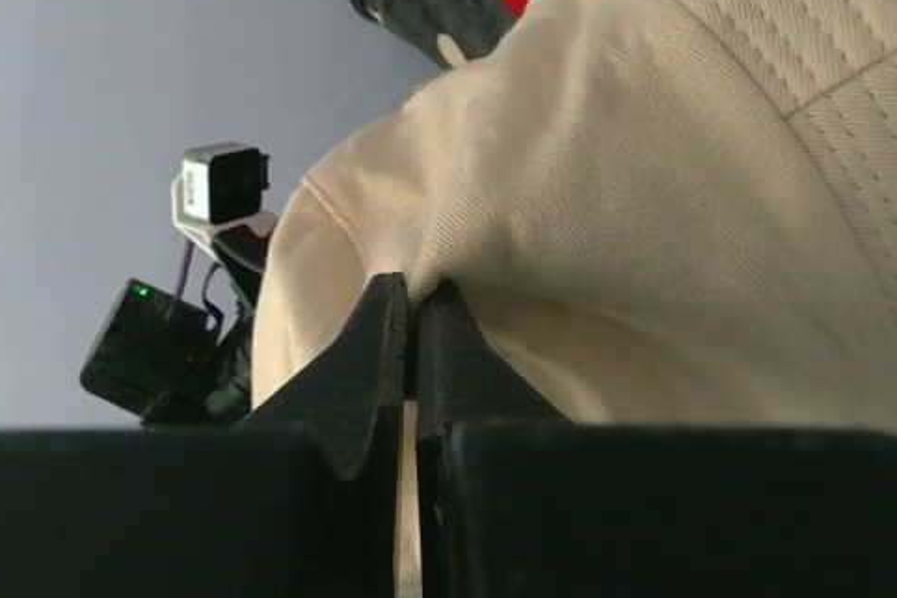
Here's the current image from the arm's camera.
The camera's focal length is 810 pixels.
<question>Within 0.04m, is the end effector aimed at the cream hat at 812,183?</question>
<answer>no</answer>
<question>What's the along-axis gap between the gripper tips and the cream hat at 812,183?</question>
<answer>about 0.007m</answer>
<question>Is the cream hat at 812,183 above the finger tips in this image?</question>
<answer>yes</answer>
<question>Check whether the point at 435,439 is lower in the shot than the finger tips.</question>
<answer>yes</answer>
